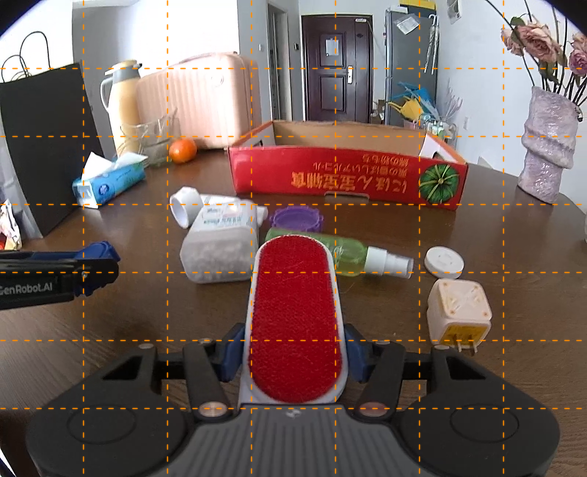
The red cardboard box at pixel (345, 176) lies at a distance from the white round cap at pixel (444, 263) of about 6.8 inches.
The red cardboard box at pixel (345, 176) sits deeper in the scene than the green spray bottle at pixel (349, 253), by 4.6 inches.
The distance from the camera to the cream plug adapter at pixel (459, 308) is 6.3 inches.
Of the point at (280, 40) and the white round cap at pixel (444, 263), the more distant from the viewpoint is the point at (280, 40).
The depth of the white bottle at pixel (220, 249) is 8.8 inches.
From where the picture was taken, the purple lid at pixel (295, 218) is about 11.4 inches away.
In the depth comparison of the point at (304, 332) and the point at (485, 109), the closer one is the point at (304, 332).
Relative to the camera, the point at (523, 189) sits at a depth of 16.7 inches.
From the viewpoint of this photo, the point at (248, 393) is 4.2 inches away.
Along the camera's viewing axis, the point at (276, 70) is 122.2 inches out.
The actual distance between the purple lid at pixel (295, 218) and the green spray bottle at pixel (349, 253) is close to 3.5 inches.
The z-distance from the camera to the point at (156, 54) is 86.4 inches.
